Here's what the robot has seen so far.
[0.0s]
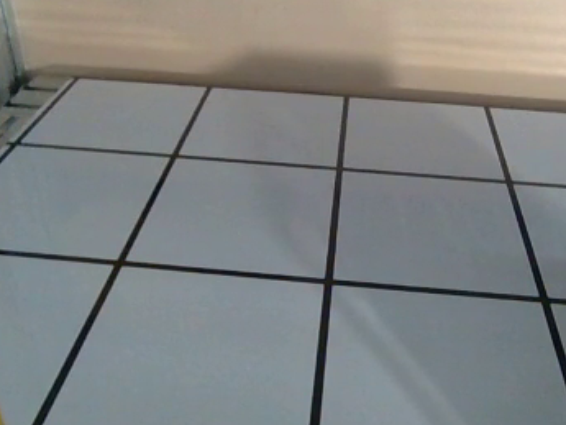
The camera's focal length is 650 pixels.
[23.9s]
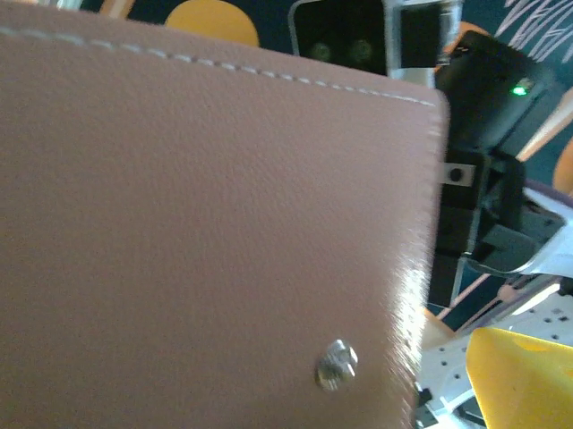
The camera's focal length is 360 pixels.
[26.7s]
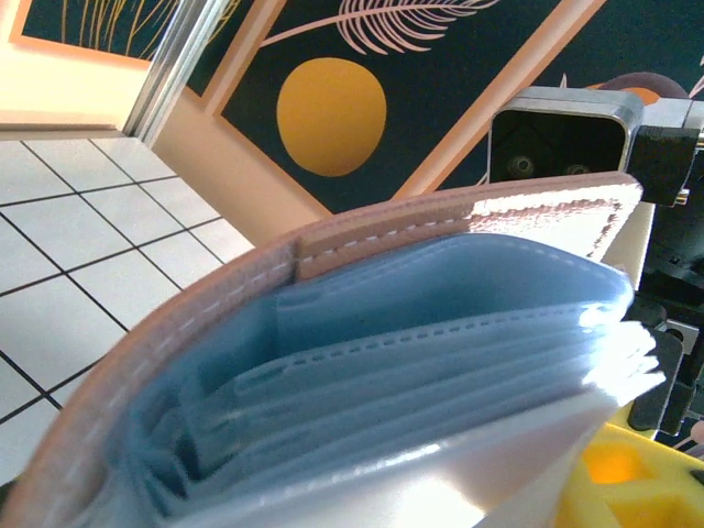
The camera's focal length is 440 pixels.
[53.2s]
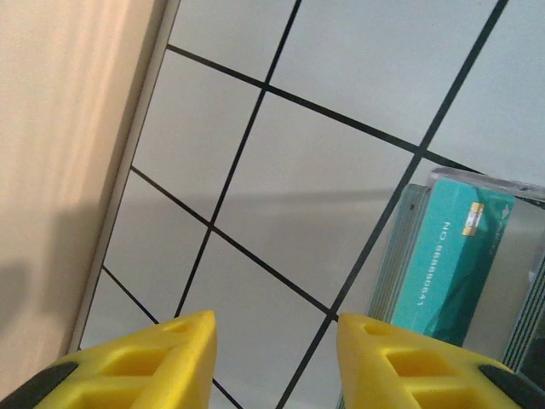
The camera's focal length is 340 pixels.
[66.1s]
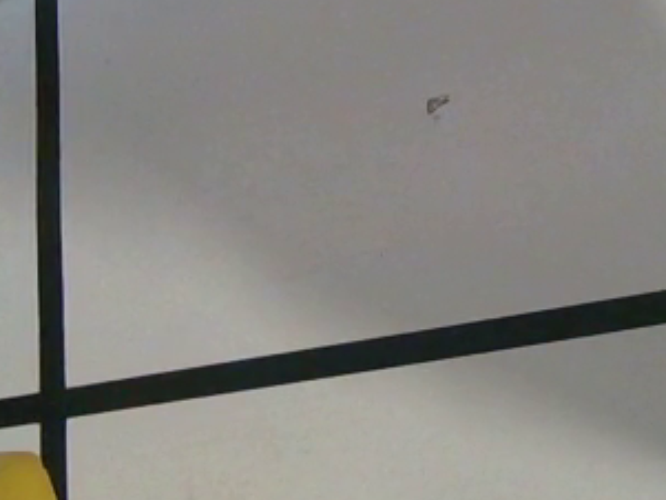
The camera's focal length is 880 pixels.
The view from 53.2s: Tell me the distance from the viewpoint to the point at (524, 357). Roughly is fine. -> 4 inches.
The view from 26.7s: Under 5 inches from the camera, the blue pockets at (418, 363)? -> Yes.
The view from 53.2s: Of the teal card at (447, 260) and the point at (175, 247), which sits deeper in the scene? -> The point at (175, 247).
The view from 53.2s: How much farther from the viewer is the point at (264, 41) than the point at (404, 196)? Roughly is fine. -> 4 inches.
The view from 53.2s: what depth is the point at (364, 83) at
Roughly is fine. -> 7 inches.
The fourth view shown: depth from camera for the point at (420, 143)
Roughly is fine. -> 6 inches.
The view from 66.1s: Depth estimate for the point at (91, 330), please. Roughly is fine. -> 5 inches.
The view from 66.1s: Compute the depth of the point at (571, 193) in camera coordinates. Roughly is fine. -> 4 inches.
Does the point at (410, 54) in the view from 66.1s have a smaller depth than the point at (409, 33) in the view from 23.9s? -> Yes.
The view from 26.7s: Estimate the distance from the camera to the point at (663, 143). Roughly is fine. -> 5 inches.
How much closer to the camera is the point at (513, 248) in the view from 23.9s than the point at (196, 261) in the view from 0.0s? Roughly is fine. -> 3 inches.
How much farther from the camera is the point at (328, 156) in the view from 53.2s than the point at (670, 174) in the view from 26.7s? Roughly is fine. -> 2 inches.
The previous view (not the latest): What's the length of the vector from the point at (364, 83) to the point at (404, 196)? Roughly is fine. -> 4 inches.
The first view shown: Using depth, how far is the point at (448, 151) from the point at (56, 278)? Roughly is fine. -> 9 inches.
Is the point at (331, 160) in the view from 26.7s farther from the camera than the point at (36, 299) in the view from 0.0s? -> Yes.
